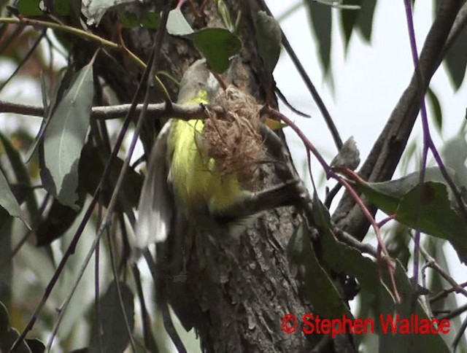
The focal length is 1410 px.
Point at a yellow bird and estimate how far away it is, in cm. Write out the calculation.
Pixel: (206, 167)
Endpoints: (141, 249), (241, 92)
Size in pixels = √((241 - 141)² + (249 - 92)²) = 186 px
Real size ≈ 8.2 cm
Depth = focal length · real size / size in pixels = 1410 · 8.2 / 186 = 62.2 cm
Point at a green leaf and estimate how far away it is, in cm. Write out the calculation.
Pixel: (67, 138)
Endpoints: (55, 195), (83, 67)
Size in pixels = √((83 - 55)² + (195 - 67)²) = 131 px
Real size ≈ 5.7 cm
Depth = focal length · real size / size in pixels = 1410 · 5.7 / 131 = 61.4 cm
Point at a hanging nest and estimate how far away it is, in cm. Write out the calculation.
Pixel: (235, 135)
Endpoints: (230, 85), (243, 182)
Size in pixels = √((243 - 230)² + (182 - 85)²) = 98 px
Real size ≈ 4.2 cm
Depth = focal length · real size / size in pixels = 1410 · 4.2 / 98 = 60.4 cm
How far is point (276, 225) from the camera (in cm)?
66.0
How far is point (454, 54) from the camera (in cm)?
75.5
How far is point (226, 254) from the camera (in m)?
0.657
